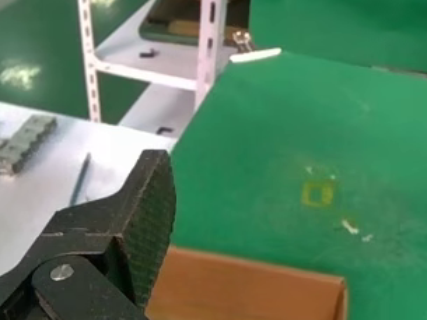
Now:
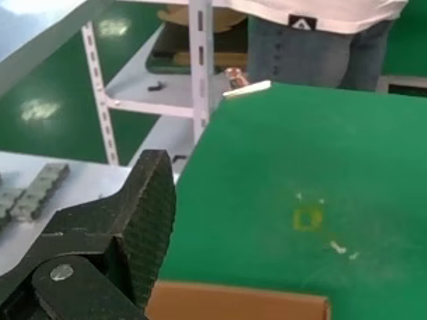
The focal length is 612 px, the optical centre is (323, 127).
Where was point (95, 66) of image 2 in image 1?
[87, 25]
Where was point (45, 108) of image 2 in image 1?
[28, 67]
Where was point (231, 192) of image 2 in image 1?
[236, 159]
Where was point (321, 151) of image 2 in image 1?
[333, 126]
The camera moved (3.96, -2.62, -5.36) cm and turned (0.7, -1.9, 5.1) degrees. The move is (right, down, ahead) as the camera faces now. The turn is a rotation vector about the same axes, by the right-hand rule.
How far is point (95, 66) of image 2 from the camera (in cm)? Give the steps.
In image 1: (87, 25)
Lens distortion: small
With the camera's turn undone = (87, 25) rotated by (-0.7, 1.9, -5.1) degrees = (103, 54)
Parallax in y = 54 - 66 = -12 px
Pixels from centre = 54 - 127 = -73 px
Depth = (focal length * move down - pixels from centre * move ahead) / parallax = (612 * (-2.62) - (-73) * (-5.36)) / (-12) = (-1603.44 - 391.28) / (-12) = -1994.72 / (-12) = 166.2 cm
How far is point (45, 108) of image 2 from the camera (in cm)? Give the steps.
In image 1: (28, 67)
Lens distortion: small
With the camera's turn undone = (28, 67) rotated by (-0.7, 1.9, -5.1) degrees = (49, 101)
Parallax in y = 101 - 108 = -7 px, too small to triangulate
Depth ≈ 231.2 cm
